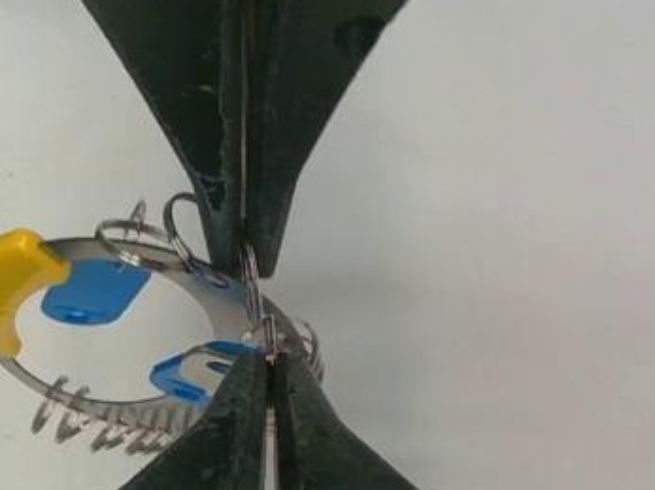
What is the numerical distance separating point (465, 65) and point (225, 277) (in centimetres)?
41.5

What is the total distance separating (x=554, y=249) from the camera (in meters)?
0.533

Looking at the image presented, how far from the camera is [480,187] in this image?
20.41 inches

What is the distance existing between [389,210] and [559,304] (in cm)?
13.3

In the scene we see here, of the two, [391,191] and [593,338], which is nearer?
[391,191]

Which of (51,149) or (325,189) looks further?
(325,189)

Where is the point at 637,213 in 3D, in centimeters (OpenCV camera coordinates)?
(21.8, -2.2, 58.9)

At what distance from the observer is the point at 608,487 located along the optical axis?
490mm

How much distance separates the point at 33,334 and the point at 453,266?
0.810ft

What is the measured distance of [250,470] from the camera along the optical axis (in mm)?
92

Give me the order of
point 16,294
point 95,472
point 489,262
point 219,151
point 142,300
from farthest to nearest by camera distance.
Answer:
point 489,262 → point 142,300 → point 95,472 → point 16,294 → point 219,151

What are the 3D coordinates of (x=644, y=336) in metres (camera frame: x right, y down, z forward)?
(0.210, 0.061, 0.551)

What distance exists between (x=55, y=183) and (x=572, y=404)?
0.327 m

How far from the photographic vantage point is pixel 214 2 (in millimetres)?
105

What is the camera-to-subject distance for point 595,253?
552 mm

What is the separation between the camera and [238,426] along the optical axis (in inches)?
4.02

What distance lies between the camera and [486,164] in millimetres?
528

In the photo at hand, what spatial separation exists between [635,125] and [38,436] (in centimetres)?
48.3

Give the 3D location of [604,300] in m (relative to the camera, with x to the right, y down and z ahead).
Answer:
(0.181, 0.037, 0.543)

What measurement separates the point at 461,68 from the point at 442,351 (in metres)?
0.197

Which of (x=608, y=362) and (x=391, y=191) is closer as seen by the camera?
(x=391, y=191)

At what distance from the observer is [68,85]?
0.396 metres

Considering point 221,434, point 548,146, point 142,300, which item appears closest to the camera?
point 221,434
